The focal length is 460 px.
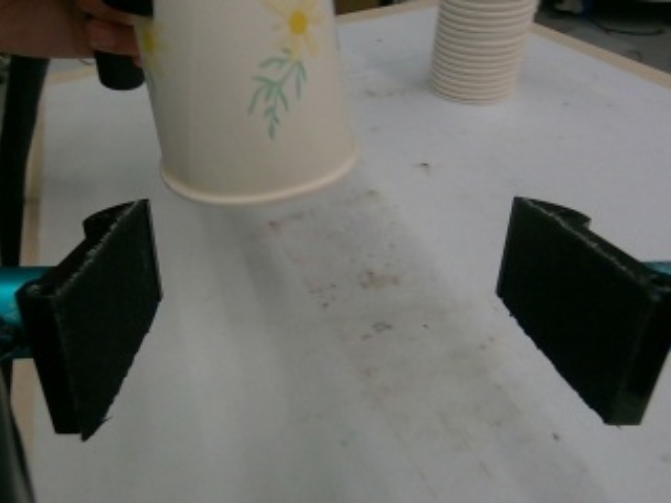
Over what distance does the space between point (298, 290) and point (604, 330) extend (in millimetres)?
173

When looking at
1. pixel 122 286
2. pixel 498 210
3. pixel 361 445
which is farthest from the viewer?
pixel 498 210

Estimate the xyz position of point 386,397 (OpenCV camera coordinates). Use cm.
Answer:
(2.2, 6.3, 19.8)

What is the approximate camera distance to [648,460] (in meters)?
0.18

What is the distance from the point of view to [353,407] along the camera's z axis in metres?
0.19

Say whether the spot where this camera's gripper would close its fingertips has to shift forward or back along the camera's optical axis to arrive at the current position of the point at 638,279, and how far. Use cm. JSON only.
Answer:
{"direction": "back", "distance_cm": 3.7}

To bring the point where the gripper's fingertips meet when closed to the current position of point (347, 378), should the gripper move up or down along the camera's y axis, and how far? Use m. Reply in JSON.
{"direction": "down", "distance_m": 0.050}

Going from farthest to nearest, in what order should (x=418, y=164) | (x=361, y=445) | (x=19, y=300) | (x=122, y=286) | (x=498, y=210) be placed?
(x=418, y=164) → (x=498, y=210) → (x=361, y=445) → (x=122, y=286) → (x=19, y=300)

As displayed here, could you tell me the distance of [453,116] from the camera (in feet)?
1.24

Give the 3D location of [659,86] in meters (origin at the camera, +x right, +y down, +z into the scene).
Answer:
(0.271, -0.139, 0.408)

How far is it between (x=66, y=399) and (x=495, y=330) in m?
0.20

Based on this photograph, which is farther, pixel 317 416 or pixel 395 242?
pixel 395 242

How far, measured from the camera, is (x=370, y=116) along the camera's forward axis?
0.38m

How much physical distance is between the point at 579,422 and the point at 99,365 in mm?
187

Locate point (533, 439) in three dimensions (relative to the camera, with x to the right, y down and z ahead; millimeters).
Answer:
(77, 74, 187)

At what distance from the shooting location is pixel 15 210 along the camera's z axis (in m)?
0.29

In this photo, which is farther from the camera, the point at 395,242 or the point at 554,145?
the point at 554,145

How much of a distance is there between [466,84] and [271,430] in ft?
1.05

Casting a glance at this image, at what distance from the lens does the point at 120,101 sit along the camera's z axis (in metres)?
0.41

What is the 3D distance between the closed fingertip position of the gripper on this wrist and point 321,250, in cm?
15.2

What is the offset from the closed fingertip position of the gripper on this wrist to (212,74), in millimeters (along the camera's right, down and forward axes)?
(-33, -56, 12)

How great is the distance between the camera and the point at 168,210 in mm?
291

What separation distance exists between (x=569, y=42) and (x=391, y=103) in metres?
0.23

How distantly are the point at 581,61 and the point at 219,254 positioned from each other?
0.40 m

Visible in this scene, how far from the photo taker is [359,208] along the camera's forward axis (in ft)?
0.96

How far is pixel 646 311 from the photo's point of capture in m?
0.07

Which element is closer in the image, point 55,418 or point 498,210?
point 55,418
